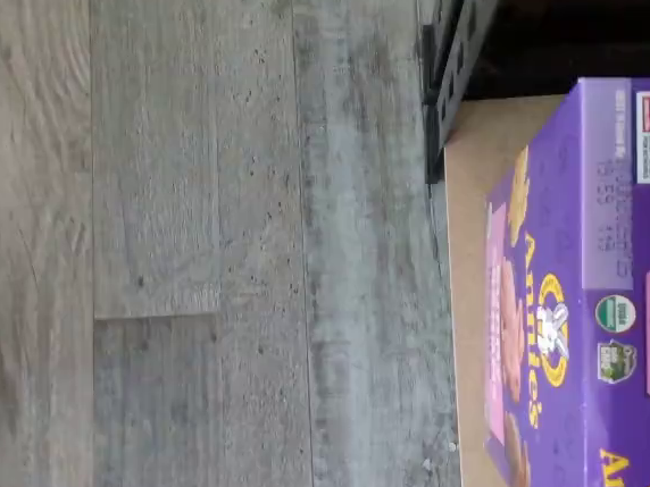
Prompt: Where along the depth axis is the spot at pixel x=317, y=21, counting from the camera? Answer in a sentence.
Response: The estimated depth of the spot at pixel x=317, y=21 from the camera is 47.8 centimetres.

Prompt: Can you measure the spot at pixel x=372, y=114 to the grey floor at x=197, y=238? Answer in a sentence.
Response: The grey floor at x=197, y=238 lies at a distance from the spot at pixel x=372, y=114 of about 14.6 centimetres.

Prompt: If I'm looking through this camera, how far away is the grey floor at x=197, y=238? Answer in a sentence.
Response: The grey floor at x=197, y=238 appears at a camera distance of 46.4 centimetres.

